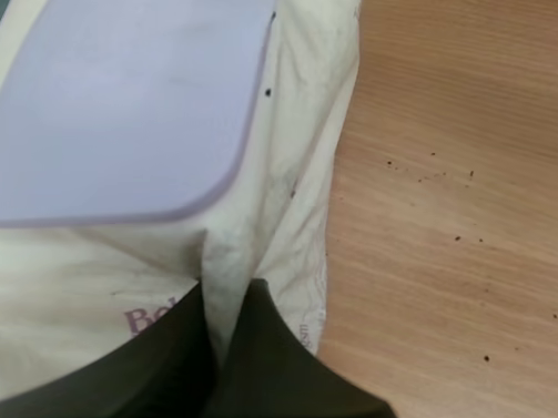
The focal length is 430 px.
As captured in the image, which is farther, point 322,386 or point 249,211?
point 249,211

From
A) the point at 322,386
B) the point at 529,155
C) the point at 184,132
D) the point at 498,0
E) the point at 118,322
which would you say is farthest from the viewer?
the point at 498,0

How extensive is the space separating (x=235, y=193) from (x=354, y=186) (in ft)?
0.29

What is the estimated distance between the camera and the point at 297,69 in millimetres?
131

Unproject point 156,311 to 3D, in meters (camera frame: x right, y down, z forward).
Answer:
(-0.033, 0.028, 0.118)

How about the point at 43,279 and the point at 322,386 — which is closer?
the point at 322,386

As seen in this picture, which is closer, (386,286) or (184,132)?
(184,132)

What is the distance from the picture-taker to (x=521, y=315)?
0.493 feet

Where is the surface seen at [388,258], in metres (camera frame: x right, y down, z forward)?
(0.041, 0.019, 0.162)

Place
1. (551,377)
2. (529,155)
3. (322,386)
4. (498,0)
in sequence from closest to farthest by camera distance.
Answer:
1. (322,386)
2. (551,377)
3. (529,155)
4. (498,0)

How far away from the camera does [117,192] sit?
0.09 meters

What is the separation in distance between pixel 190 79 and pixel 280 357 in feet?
0.22

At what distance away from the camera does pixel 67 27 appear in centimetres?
11.6

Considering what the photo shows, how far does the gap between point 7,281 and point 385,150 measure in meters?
0.14

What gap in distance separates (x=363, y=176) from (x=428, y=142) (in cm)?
3.4

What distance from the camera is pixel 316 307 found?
0.15 m

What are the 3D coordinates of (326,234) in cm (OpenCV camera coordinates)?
(1.9, 1.0, 16.8)

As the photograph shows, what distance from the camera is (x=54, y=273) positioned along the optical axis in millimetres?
109

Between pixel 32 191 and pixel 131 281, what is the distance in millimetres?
33

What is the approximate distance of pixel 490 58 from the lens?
0.674 ft

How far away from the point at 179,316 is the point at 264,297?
23 mm

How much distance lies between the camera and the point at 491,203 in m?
0.17

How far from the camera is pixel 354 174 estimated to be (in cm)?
17.9
